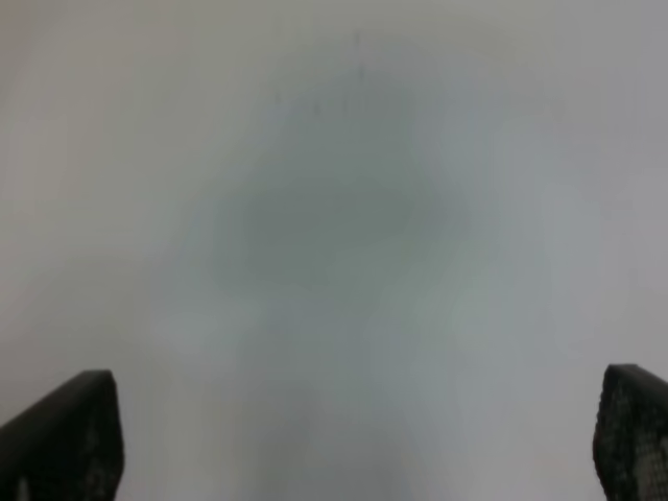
How far does the camera sit from pixel (169, 413)?
around 33.3 centimeters
i need the depth for pixel (409, 481)
around 32.1 centimeters
Camera-to-pixel (135, 36) range?
around 45.1 centimeters
Does pixel (239, 132) appear closer to the camera than pixel (460, 341) in this picture? (Y/N)
N
